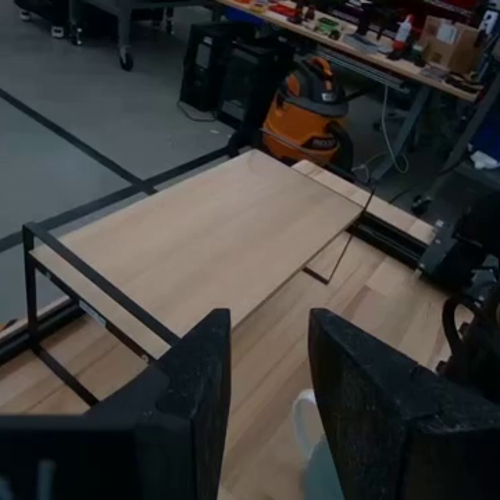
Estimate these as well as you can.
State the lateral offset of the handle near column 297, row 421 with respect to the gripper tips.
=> right: 5.8 centimeters
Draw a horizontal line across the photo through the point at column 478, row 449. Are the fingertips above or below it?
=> above
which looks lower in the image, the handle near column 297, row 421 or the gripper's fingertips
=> the handle near column 297, row 421
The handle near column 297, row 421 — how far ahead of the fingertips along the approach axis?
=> 30.8 centimeters
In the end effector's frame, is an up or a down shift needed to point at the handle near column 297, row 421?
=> down
